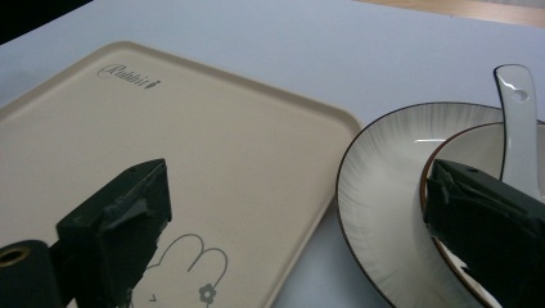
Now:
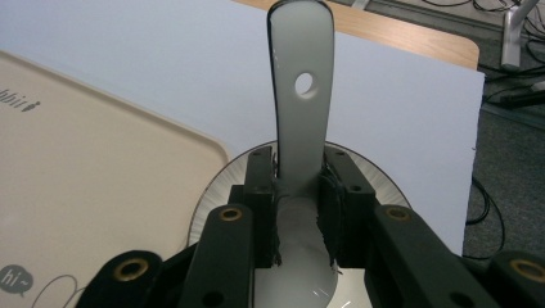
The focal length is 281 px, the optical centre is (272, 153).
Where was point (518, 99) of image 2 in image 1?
out of view
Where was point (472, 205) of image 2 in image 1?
out of view
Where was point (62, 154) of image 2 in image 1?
[181, 123]
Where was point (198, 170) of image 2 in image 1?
[323, 139]
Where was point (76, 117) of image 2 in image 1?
[193, 92]
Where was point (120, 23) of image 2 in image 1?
[226, 20]
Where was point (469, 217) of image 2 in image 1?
out of view
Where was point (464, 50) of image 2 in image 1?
out of view
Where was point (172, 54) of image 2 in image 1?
[280, 41]
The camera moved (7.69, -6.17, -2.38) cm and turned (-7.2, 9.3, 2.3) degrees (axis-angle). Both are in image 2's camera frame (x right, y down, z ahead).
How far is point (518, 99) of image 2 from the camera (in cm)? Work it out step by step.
Match in image 1: out of view, so can't triangulate
Depth ~ 121.1 cm
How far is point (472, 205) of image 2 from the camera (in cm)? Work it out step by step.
Match in image 1: out of view, so can't triangulate
Depth ~ 100.3 cm
